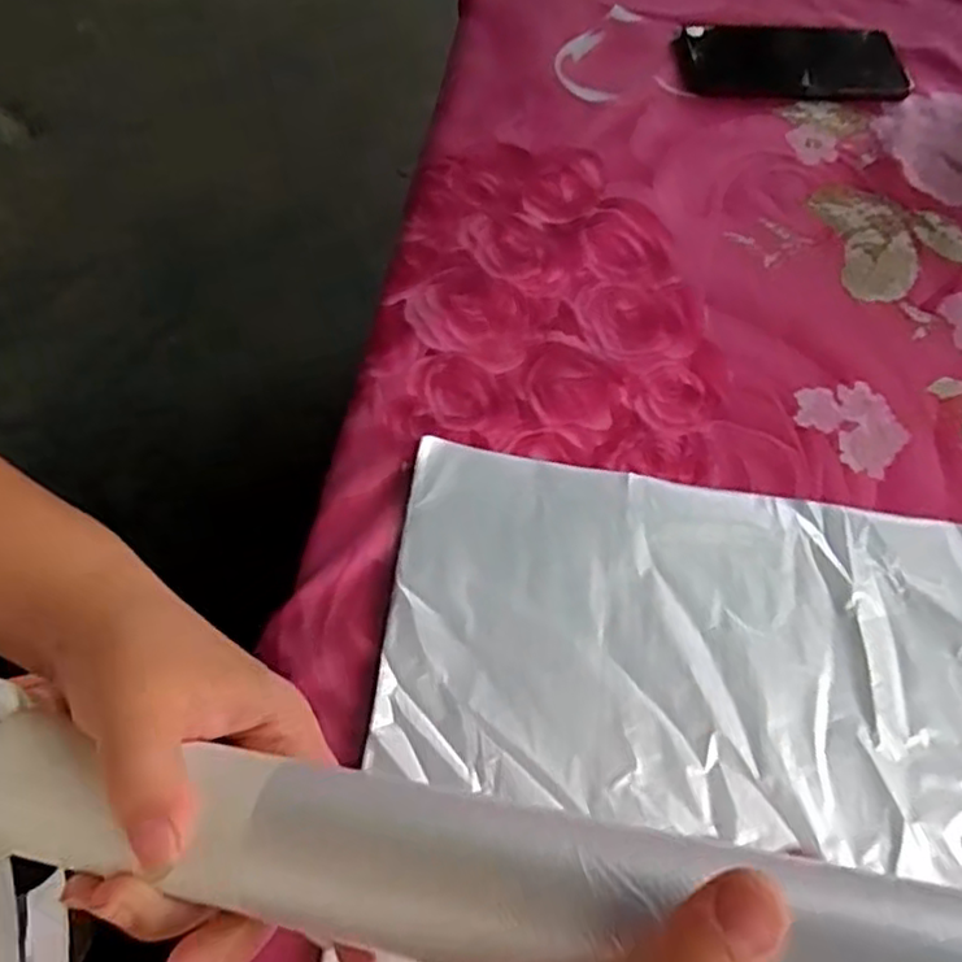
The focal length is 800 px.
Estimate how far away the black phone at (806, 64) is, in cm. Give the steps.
Edge pixels: (673, 59), (904, 68)
Physical size parallel to the image plane ≈ 17.4 cm
Size in pixels = √((904 - 673)² + (68 - 59)²) = 231 px
Distance from the camera = focal length × physical size / size in pixels = 800 × 17.4 / 231 = 60.3 cm
